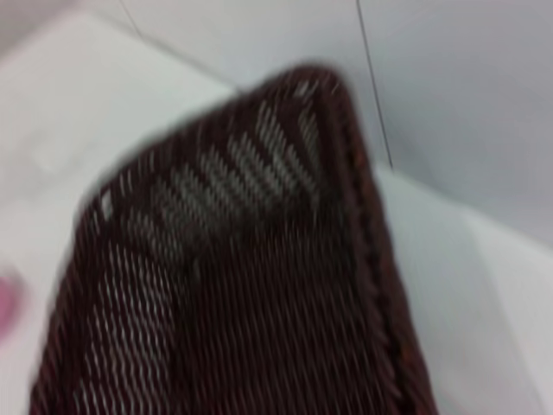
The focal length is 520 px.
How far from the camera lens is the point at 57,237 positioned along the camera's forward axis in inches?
21.29

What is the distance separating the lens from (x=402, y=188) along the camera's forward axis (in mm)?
455

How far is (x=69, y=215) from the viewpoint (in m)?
0.553

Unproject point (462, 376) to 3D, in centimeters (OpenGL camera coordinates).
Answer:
(12.4, -11.5, -36.2)

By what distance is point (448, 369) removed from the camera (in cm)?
36.3

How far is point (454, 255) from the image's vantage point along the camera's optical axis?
1.357 ft

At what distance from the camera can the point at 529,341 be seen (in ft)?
1.188

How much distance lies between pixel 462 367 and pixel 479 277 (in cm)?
7.1

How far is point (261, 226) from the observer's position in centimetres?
48.4

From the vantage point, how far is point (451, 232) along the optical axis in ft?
1.397

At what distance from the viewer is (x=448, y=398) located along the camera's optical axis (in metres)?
0.352

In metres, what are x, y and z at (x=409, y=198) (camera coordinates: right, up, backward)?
(0.109, 0.009, -0.449)

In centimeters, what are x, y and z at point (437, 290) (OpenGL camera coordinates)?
(11.7, -6.2, -39.8)
